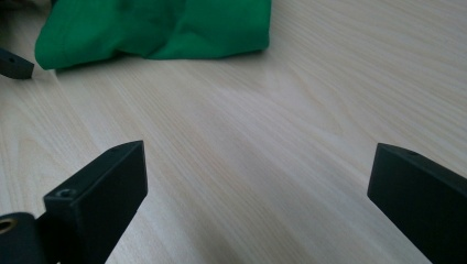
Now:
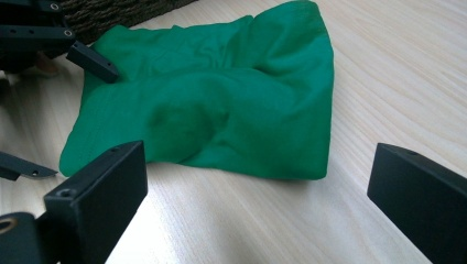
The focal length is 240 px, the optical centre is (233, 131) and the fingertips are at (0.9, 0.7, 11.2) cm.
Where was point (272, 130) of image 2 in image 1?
out of view
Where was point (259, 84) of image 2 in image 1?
out of view
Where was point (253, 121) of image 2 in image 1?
out of view
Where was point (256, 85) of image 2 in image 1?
out of view
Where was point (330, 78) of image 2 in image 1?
out of view
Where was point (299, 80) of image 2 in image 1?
out of view
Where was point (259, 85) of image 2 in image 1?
out of view
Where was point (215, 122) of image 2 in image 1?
[176, 7]
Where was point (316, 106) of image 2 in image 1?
out of view
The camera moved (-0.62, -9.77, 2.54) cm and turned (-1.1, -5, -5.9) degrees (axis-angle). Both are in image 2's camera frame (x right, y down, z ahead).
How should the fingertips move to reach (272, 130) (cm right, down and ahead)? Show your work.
Same point in image 1: out of view, so can't triangulate
Depth by eye ≈ 14.4 cm
Right of the camera = (x - centre x) × depth / focal length = (272 - 233) × 14.4 / 240 = 2.3 cm
Down from the camera = (y - centre y) × depth / focal length = (130 - 131) × 14.4 / 240 = -0.1 cm
Offset = (right, down, depth) - fingertips = (2.3, -0.1, 14.4) - (0.9, 0.7, 11.2) = (1.4, -0.8, 3.2) cm
Between the fingers? no
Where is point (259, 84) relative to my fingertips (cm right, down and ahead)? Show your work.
Same point in image 1: out of view, so can't triangulate
Depth by eye ≈ 15.5 cm
Right of the camera = (x - centre x) × depth / focal length = (259 - 233) × 15.5 / 240 = 1.7 cm
Down from the camera = (y - centre y) × depth / focal length = (84 - 131) × 15.5 / 240 = -3.0 cm
Offset = (right, down, depth) - fingertips = (1.7, -3.0, 15.5) - (0.9, 0.7, 11.2) = (0.8, -3.7, 4.3) cm
Between the fingers? no
